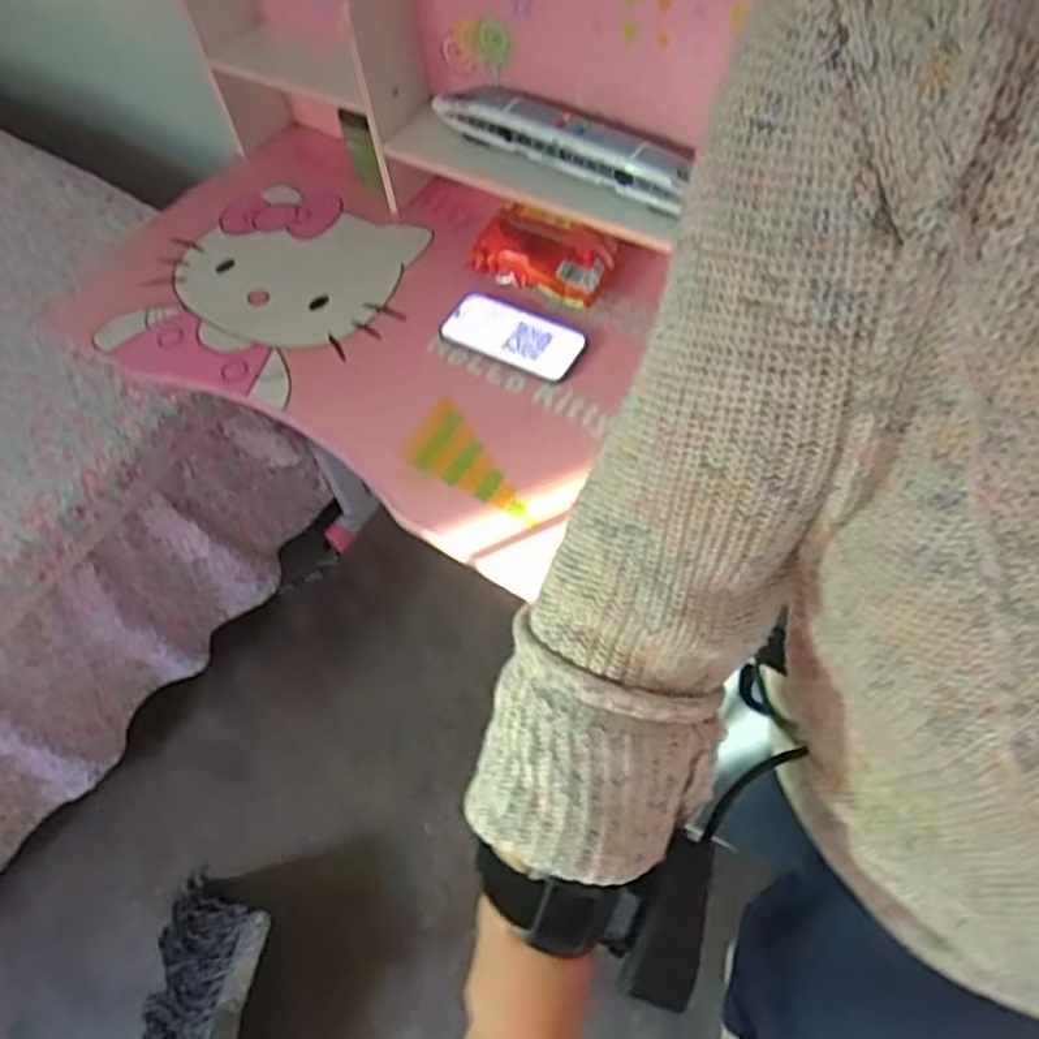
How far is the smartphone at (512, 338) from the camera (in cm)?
92.2
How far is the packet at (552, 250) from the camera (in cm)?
96.1
